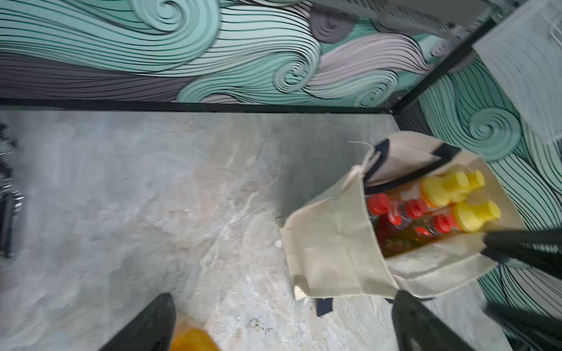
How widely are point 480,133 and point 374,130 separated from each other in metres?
0.289

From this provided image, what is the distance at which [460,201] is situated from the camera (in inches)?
16.94

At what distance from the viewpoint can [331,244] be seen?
33.3 cm

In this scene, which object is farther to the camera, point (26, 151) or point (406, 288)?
point (26, 151)

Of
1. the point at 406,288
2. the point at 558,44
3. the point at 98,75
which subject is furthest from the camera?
the point at 558,44

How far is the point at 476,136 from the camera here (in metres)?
0.669

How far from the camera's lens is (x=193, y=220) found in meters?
0.434

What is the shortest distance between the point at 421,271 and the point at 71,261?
0.501 meters

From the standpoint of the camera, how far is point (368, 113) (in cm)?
79.5

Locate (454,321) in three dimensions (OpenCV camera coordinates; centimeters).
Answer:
(42.2, 33.3, 56.7)

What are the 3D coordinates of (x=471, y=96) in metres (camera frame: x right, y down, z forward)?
(0.561, -0.219, 0.668)

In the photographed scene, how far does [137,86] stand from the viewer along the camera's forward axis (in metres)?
0.470

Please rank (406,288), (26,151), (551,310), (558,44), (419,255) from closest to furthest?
(406,288)
(419,255)
(26,151)
(558,44)
(551,310)

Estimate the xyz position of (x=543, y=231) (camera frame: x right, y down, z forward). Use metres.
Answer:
(0.235, 0.047, 0.205)

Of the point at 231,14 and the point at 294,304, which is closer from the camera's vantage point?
the point at 231,14

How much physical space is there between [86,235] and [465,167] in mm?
656

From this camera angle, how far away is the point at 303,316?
1.446 ft

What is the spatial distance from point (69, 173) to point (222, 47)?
0.341 metres

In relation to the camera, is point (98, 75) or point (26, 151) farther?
point (98, 75)

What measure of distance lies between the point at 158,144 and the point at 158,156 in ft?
0.087

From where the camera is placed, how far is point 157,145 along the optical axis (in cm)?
46.2

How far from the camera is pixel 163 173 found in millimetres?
446

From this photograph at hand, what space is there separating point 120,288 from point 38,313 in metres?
0.092
